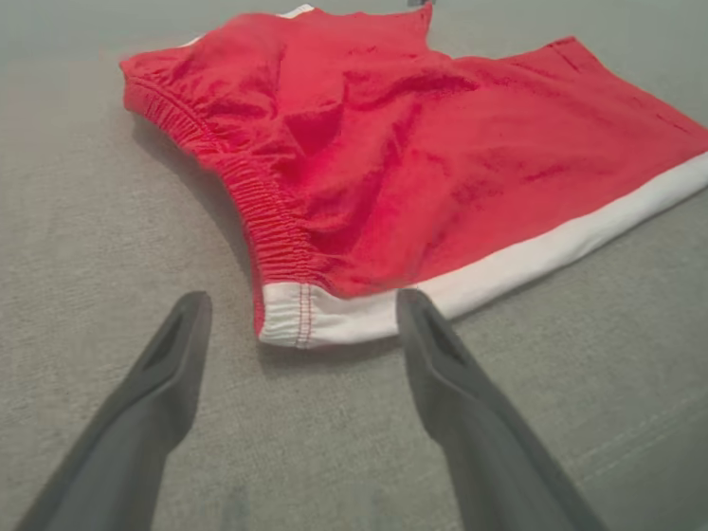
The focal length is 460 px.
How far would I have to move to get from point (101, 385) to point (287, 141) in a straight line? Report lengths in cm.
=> 11.8 cm
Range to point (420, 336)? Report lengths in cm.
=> 9.0 cm.
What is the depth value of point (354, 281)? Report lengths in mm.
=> 170 mm from the camera.
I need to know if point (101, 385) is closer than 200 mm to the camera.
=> yes
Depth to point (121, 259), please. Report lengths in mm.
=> Somewhere near 191 mm.
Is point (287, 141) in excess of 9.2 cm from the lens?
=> yes
